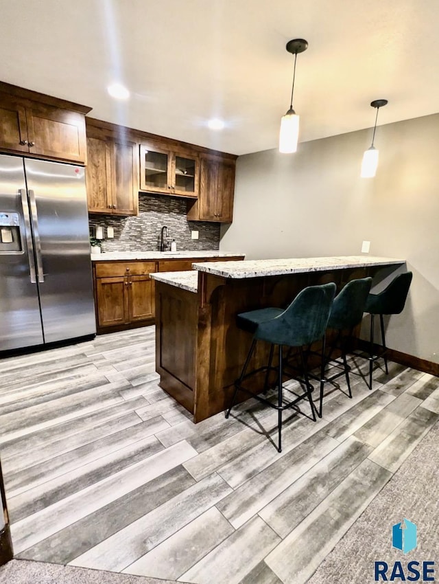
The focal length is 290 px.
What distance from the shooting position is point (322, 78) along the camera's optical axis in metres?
2.16

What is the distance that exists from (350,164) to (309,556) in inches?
135

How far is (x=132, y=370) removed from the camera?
2709mm

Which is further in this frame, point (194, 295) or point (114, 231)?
point (114, 231)

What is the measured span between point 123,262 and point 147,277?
0.38 m

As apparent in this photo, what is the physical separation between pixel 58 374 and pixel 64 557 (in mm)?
1657

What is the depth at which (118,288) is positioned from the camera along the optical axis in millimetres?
3506

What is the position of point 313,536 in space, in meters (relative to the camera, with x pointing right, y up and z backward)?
(0.42, -1.09, -1.30)

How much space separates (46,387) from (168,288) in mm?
1340

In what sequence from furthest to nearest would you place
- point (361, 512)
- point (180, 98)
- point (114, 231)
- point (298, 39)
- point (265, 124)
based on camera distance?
point (114, 231)
point (265, 124)
point (180, 98)
point (298, 39)
point (361, 512)

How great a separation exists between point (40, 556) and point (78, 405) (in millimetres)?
1049

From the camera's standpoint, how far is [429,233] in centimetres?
278

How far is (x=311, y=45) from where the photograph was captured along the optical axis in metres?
1.79

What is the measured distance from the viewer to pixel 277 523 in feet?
4.43

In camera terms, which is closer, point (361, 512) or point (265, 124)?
point (361, 512)

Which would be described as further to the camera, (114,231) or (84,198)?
(114,231)

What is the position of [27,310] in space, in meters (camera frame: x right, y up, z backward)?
(-1.88, -0.19, -2.87)

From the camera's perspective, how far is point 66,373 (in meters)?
2.62

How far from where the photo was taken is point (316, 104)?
2.61 m

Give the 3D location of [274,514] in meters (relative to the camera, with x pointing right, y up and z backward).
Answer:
(0.26, -1.06, -1.40)

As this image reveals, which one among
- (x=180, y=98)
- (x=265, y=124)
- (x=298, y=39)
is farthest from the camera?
(x=265, y=124)

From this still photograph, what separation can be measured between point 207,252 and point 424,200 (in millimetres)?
2799

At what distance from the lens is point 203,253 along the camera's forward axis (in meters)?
4.41
